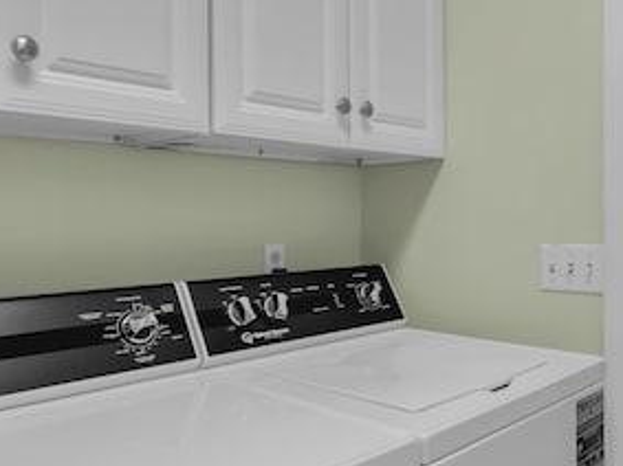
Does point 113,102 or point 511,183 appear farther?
point 511,183

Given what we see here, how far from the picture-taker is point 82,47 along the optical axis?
1.07 meters

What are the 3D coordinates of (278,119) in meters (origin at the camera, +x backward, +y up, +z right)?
(-1.34, 0.25, -0.07)

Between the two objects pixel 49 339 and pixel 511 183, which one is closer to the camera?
pixel 49 339

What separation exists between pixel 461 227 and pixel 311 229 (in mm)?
441

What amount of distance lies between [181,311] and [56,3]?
65cm

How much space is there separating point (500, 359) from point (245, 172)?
82 centimetres

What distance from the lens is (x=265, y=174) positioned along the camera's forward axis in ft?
5.69

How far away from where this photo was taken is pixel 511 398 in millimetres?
1109

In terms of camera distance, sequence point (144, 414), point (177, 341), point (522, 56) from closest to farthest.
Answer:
1. point (144, 414)
2. point (177, 341)
3. point (522, 56)

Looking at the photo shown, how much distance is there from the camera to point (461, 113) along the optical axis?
1688mm

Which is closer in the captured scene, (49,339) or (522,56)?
(49,339)

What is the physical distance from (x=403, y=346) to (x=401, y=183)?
53 centimetres

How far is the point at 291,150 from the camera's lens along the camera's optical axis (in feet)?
5.23

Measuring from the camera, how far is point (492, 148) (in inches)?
64.0

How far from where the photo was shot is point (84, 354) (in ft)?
3.93

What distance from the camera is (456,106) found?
170cm

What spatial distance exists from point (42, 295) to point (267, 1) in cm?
75

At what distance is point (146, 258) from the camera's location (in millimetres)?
1498

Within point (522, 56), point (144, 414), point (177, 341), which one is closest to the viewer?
point (144, 414)

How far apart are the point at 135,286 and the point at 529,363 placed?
0.88 metres

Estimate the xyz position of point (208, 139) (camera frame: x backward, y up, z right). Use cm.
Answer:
(-136, 20, -22)

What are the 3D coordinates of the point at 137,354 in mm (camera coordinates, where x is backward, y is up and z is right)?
(-1260, -241, -341)
